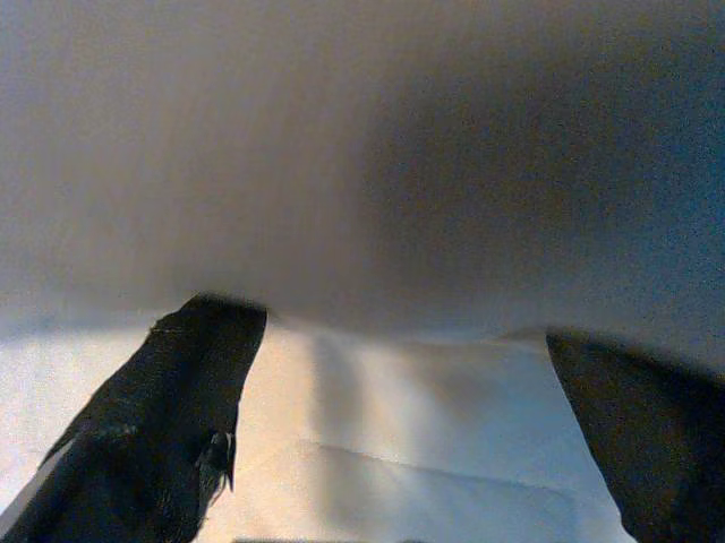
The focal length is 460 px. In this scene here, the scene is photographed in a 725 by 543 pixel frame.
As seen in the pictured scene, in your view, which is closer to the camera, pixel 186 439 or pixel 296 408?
pixel 186 439

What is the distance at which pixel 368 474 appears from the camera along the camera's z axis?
13.5 centimetres

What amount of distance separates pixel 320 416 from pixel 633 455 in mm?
82

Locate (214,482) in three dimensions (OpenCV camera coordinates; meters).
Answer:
(-0.024, 0.034, 0.074)

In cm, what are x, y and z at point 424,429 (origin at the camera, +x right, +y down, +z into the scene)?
(1.6, 4.3, 12.7)

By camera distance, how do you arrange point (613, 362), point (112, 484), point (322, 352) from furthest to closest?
point (322, 352), point (613, 362), point (112, 484)

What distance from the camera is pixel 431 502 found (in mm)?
133

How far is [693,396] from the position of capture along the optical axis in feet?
0.214

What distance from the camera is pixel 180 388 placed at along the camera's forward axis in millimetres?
65

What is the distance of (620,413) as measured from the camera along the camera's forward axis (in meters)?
0.077

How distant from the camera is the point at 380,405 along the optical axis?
128mm

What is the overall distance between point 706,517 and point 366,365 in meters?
0.075

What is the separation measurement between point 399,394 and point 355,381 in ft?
0.040

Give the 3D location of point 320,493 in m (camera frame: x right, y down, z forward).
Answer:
(-0.014, 0.064, 0.134)

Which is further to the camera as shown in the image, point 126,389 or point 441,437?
point 441,437

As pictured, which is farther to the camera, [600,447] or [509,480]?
[509,480]

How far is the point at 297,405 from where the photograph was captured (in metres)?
0.131

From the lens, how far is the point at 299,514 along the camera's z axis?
132 mm

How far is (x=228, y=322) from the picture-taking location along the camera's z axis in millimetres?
78

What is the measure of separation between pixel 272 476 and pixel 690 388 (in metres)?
0.107

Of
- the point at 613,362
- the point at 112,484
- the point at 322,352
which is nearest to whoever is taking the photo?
the point at 112,484

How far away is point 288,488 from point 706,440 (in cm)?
10.6
